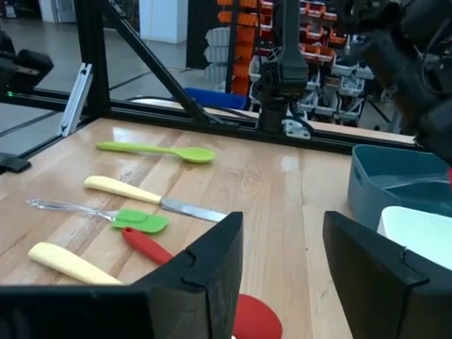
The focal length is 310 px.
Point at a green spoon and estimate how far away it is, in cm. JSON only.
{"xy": [193, 154], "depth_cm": 51.3}
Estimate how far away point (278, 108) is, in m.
0.603
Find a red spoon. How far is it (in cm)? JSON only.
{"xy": [256, 319], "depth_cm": 26.8}
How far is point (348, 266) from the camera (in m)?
0.083
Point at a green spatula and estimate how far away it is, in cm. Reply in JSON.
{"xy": [143, 221], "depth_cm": 36.0}
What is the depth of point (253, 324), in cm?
26.3
